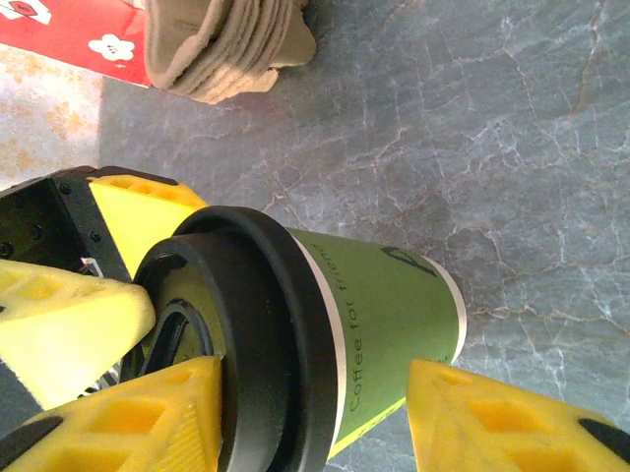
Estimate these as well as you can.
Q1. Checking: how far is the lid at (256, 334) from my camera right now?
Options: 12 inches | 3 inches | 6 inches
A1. 3 inches

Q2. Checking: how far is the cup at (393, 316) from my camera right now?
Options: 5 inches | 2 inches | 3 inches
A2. 5 inches

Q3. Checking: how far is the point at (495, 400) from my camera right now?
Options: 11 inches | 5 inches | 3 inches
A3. 3 inches

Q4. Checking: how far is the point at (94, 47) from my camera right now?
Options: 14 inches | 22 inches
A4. 14 inches

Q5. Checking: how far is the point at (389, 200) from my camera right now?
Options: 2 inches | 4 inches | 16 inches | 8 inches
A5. 8 inches

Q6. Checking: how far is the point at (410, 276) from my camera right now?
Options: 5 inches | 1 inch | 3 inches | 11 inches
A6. 5 inches

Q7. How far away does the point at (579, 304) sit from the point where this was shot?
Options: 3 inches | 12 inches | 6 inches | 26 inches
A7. 6 inches

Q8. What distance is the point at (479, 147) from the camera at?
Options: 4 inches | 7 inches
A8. 7 inches

